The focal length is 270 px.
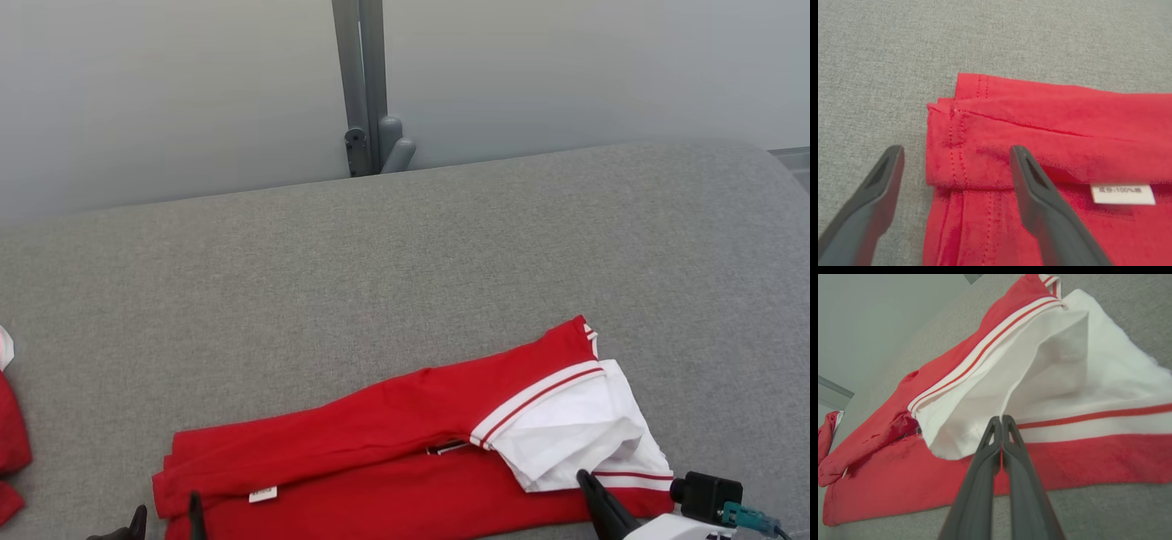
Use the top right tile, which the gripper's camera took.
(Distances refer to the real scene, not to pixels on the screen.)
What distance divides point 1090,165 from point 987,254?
0.061 m

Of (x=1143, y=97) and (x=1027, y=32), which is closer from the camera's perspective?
(x=1143, y=97)

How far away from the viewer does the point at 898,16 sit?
21.1cm

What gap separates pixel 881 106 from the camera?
5.89 inches

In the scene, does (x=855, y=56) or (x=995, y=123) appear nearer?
(x=995, y=123)

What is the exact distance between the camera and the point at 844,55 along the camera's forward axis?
0.555 ft

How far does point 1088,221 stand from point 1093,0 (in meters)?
0.256

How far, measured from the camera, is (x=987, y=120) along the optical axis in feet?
0.410

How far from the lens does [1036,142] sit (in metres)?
0.126

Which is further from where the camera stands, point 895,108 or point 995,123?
point 895,108

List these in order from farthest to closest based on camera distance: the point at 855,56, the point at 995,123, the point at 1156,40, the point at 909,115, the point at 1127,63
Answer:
the point at 1156,40, the point at 1127,63, the point at 855,56, the point at 909,115, the point at 995,123

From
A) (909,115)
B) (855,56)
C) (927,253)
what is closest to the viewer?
(927,253)

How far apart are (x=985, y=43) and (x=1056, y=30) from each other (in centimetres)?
6.9

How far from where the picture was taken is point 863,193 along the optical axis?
73 millimetres

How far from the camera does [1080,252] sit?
0.068 metres

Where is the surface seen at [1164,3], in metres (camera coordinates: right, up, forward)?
(0.197, 0.153, 0.345)

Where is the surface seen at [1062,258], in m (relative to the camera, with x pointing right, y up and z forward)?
(0.016, -0.031, 0.068)

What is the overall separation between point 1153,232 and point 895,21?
21.8 centimetres

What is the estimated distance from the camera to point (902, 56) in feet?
0.587

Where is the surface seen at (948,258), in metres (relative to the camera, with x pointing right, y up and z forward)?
(-0.019, -0.050, 0.103)

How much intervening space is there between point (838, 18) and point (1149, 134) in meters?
0.228

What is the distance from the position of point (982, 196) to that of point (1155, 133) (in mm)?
99

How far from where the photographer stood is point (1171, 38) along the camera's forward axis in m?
0.272
